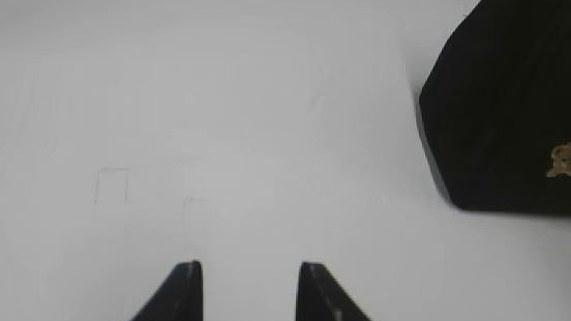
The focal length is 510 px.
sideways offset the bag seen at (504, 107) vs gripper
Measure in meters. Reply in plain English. Maybe 0.18 m right.
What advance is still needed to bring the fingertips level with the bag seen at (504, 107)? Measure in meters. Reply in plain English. The bag seen at (504, 107): 0.24 m.
